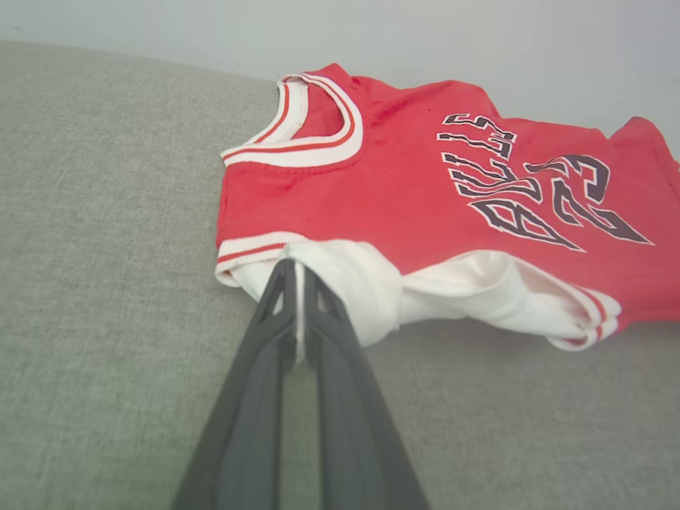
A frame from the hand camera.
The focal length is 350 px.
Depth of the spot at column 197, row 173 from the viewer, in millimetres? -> about 195 mm
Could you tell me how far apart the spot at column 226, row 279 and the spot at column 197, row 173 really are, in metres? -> about 0.080 m
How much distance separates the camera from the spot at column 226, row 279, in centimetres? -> about 15.2 cm
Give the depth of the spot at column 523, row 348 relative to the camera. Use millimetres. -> about 181 mm
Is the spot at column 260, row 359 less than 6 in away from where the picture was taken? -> yes
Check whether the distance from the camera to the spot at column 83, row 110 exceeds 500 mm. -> no
